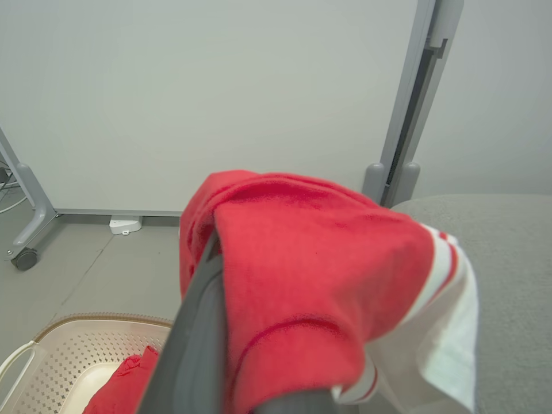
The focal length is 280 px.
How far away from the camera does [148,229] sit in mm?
857

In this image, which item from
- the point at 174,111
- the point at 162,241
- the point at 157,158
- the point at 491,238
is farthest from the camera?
the point at 162,241

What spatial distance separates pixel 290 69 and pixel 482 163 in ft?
1.63

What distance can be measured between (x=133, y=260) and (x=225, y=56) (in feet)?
1.92

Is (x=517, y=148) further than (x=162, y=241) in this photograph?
No

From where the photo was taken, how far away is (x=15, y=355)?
377 millimetres

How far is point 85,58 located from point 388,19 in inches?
23.77

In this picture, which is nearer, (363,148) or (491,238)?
(491,238)

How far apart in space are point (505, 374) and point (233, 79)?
590 millimetres

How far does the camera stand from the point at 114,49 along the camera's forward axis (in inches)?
21.05

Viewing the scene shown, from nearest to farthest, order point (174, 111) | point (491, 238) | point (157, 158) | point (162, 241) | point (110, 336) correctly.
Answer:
1. point (491, 238)
2. point (110, 336)
3. point (174, 111)
4. point (157, 158)
5. point (162, 241)

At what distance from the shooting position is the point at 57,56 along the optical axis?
537 millimetres

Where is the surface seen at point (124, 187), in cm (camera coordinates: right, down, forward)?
(-43.1, -5.5, 75.2)

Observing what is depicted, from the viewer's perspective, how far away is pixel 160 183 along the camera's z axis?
0.74 m

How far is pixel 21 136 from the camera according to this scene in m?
0.65

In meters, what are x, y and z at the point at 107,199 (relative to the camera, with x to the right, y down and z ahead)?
(-0.498, -0.023, 0.777)

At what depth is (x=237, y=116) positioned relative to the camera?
2.050 feet

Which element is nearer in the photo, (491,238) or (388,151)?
(491,238)

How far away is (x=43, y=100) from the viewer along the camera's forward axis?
0.60 m

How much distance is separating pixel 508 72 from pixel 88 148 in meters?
0.94

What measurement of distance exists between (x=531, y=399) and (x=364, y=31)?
22.03 inches

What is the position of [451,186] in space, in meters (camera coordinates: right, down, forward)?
(0.429, -0.050, 0.741)

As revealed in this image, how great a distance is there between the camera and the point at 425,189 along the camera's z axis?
2.455 ft
